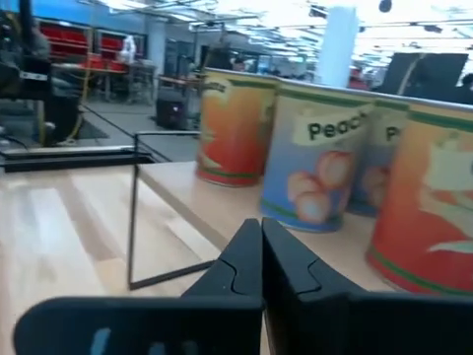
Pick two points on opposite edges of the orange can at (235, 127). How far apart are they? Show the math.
Real size ≈ 9.4 cm
Edges: (228, 184), (242, 73)
Size in the image = √((242 − 228)² + (184 − 73)²) = 112 px
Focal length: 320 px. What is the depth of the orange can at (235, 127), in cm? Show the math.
Depth = focal length × real size / size in the image = 320 × 9.4 / 112 = 26.9 cm
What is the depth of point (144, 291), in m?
0.358
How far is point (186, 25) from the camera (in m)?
4.704
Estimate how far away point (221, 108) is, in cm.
26.5
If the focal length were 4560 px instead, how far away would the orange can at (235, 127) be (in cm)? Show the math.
Depth = focal length × real size / size in the image = 4560 × 9.4 / 112 = 382.7 cm
